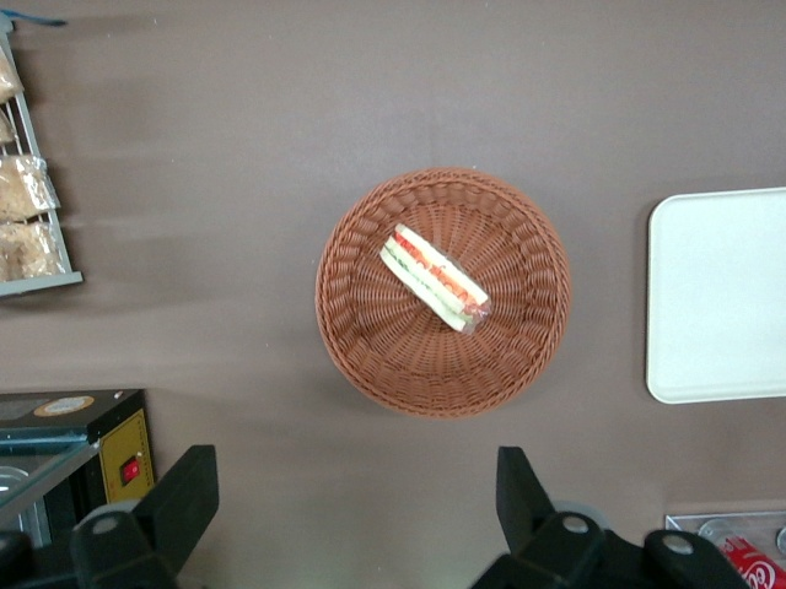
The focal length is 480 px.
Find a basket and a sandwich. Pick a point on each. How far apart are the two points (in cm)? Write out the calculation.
Basket: at (356, 357), depth ≈ 58.3 cm
Sandwich: at (434, 277), depth ≈ 50.5 cm
Gap in the image plane ≈ 12.9 cm
Depth gap = 58.3 − 50.5 = 7.8 cm
Total distance = √(gap in the image plane² + depth gap²) = √(12.9² + 7.8²) = 15.1 cm
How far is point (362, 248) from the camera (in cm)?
57.8
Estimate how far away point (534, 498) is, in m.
0.12
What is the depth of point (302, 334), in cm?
61.6
